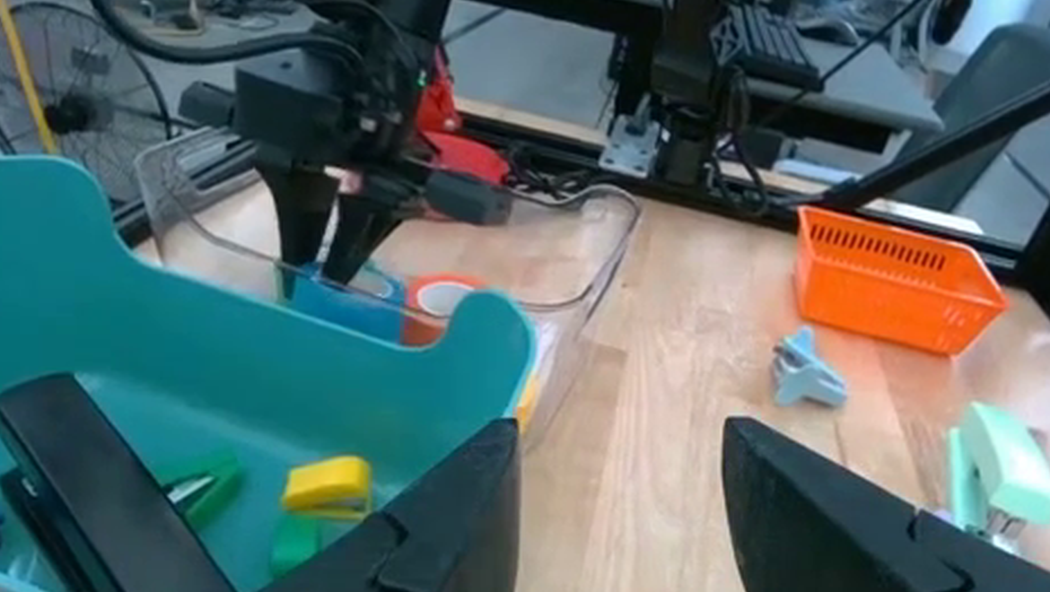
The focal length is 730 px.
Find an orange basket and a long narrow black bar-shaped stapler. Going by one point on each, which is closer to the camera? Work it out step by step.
Orange basket: at (897, 285), depth ≈ 55.2 cm
Long narrow black bar-shaped stapler: at (134, 545), depth ≈ 26.8 cm
Compare the depths: 26.8 < 55.2
Closer to the camera: long narrow black bar-shaped stapler
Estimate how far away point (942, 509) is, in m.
0.420
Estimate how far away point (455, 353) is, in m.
0.322
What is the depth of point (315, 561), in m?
0.065
